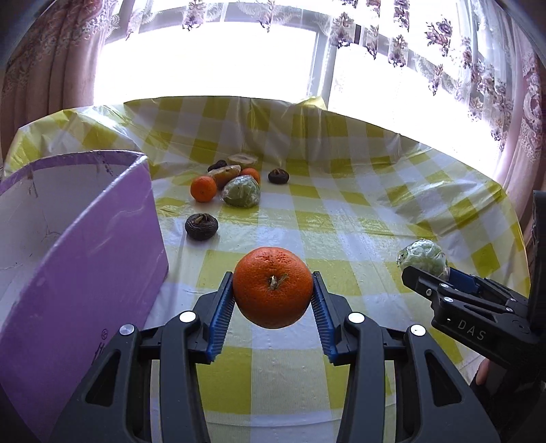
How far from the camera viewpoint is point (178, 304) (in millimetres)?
167

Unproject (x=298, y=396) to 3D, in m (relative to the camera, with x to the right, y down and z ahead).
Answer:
(0.017, 0.124, 0.116)

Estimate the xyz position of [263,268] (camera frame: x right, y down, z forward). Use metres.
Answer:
(-0.005, 0.020, 0.100)

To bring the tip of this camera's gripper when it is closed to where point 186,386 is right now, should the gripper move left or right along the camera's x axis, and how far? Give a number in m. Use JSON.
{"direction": "left", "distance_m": 0.025}

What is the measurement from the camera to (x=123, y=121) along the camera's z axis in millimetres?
328

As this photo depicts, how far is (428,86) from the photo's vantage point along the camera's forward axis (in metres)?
0.432

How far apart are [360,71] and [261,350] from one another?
664 millimetres

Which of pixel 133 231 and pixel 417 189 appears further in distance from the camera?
pixel 417 189

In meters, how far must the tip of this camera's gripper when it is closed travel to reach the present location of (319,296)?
0.041

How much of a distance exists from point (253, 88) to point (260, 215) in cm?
37.1

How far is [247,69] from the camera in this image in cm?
42.9

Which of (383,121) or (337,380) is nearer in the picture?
(337,380)

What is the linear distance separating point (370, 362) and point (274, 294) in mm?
53

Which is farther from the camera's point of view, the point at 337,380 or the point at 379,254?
the point at 379,254

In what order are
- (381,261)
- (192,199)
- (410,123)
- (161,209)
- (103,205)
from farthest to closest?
(410,123) > (192,199) > (161,209) > (381,261) > (103,205)

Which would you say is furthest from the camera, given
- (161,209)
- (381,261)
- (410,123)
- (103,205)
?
(410,123)

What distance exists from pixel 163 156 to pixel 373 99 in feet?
1.901

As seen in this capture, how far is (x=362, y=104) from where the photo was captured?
496 mm

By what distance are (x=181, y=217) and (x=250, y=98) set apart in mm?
327

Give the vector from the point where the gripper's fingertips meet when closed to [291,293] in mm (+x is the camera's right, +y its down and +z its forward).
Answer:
(8, -3, -35)

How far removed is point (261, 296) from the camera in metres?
0.094

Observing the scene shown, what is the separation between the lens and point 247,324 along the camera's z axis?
0.165m

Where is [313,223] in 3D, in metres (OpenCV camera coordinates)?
(0.059, -0.004, 0.314)

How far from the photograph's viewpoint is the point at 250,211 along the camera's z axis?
0.319 meters

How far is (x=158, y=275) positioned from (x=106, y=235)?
0.315ft

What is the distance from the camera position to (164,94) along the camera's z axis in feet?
1.409

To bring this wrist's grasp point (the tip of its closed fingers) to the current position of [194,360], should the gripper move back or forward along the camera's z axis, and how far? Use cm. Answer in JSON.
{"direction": "back", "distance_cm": 6.8}
